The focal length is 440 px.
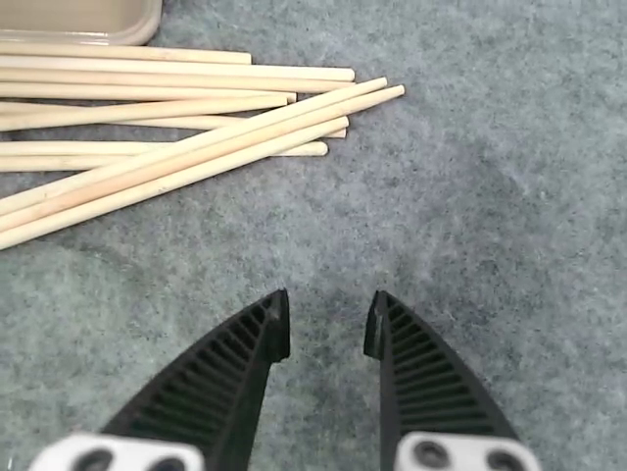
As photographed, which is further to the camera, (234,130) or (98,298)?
(234,130)

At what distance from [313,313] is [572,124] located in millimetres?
138

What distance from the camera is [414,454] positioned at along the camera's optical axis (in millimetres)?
72

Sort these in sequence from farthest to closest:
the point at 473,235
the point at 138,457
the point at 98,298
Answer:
the point at 473,235 → the point at 98,298 → the point at 138,457

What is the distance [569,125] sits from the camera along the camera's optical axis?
0.190 metres

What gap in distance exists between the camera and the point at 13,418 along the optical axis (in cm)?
13.7

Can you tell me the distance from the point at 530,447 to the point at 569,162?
0.370 feet

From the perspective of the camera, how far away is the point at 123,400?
0.142 metres

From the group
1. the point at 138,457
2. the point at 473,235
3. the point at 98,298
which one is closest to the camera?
the point at 138,457

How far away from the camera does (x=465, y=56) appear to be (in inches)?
7.74

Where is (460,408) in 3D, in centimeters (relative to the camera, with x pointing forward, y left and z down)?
(8.3, -2.6, 3.2)

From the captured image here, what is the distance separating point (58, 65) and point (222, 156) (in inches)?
2.84

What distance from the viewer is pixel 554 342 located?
6.34 inches

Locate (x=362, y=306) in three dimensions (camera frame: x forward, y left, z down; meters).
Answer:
(0.159, -0.014, 0.025)

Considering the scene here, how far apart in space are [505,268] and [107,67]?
17.1cm

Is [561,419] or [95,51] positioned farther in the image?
[95,51]

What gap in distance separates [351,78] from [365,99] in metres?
0.012

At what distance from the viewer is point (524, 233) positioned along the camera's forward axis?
173mm

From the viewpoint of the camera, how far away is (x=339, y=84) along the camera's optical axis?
18.3 centimetres

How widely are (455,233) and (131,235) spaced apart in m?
0.120

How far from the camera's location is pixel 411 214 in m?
0.172

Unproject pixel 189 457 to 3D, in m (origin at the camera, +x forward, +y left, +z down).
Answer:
(0.072, 0.022, 0.036)

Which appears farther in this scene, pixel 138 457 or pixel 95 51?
pixel 95 51
